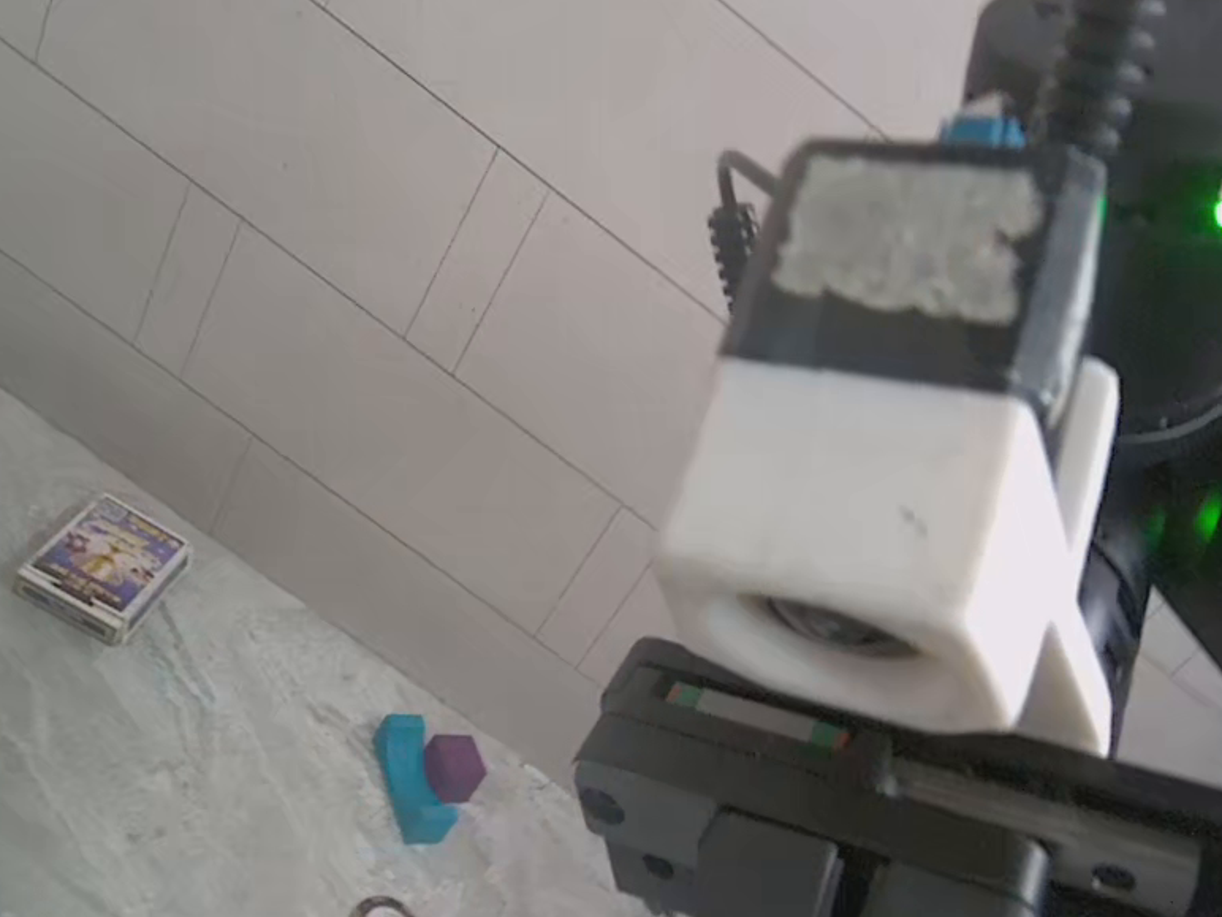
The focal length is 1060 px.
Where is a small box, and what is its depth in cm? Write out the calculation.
Location: (114, 553)
Edges: (57, 530), (151, 604)
Size in the image = sqrt((151 - 57)**2 + (604 - 530)**2) = 120 px
Real size ~ 6.9 cm
Distance from the camera = focal length * real size / size in the image = 1060 * 6.9 / 120 = 61.0 cm
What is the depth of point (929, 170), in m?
0.103
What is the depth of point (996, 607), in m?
0.094
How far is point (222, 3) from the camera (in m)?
0.615
